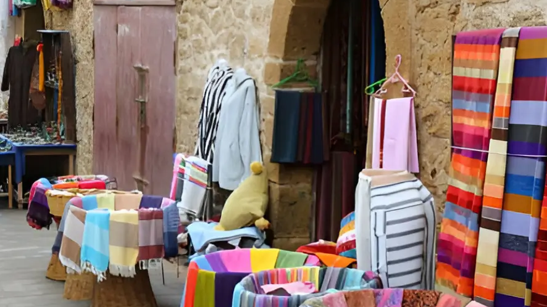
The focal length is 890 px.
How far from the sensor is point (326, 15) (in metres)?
6.01

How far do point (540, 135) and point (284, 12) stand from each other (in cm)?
305

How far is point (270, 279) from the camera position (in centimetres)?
374

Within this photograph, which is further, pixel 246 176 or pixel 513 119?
pixel 246 176

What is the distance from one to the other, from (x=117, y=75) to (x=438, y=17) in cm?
546

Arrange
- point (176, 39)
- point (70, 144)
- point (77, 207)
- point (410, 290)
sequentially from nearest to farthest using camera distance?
point (410, 290), point (77, 207), point (176, 39), point (70, 144)

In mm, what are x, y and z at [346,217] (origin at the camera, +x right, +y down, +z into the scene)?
(425, 375, 5172)

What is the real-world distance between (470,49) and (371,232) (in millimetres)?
963

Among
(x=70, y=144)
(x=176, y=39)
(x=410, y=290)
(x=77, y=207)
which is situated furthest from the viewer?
(x=70, y=144)

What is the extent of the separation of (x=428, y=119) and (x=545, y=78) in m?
1.32

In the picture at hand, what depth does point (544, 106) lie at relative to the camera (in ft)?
10.7

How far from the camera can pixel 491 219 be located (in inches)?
136

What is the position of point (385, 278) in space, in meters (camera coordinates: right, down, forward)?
(0.50, 0.57, 4.01)

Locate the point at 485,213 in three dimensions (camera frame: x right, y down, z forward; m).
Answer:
(0.83, 0.24, 3.50)

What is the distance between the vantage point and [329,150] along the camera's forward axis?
6.05 meters

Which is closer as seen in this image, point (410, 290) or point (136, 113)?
point (410, 290)

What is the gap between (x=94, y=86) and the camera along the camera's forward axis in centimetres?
991

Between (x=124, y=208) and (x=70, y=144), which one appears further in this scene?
(x=70, y=144)

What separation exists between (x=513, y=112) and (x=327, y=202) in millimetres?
2805

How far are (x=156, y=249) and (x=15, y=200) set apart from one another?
5.96m

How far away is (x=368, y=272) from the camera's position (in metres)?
3.80

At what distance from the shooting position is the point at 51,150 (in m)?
10.8

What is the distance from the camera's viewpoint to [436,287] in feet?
12.5
